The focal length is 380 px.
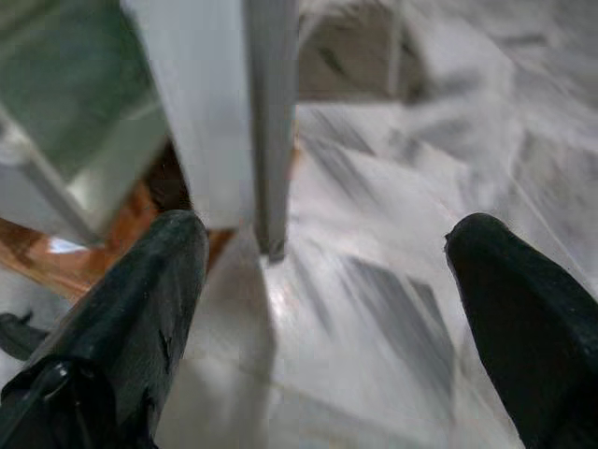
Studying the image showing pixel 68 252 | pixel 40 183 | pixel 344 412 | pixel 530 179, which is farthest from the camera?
pixel 530 179

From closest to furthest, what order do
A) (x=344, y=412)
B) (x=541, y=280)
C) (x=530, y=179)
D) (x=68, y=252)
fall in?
(x=541, y=280)
(x=68, y=252)
(x=344, y=412)
(x=530, y=179)

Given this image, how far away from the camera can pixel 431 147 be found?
1036 millimetres

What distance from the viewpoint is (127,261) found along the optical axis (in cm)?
7.4

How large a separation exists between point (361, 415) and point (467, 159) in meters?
0.705

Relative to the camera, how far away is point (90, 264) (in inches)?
23.54

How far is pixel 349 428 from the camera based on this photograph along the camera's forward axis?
67.8 cm

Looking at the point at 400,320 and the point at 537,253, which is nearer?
the point at 537,253

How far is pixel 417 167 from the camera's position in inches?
39.12

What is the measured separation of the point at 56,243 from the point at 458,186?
0.879 metres

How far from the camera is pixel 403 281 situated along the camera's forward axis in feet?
2.729

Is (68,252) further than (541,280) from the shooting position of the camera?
Yes

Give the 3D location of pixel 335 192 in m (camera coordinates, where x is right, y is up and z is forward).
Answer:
(0.090, 0.066, 0.936)

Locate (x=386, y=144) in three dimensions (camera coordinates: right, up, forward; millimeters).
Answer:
(235, 201, 1029)

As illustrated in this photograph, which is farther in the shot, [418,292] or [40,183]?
[418,292]

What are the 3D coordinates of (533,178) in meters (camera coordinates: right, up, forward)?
(0.624, 0.109, 1.013)

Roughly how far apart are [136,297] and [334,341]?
29.03 inches

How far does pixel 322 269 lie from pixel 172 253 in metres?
0.769

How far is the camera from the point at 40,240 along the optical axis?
595 mm

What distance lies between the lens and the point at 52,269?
0.622 metres

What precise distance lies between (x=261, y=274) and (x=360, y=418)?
336mm

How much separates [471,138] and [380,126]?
259mm

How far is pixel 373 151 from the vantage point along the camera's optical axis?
1.013m
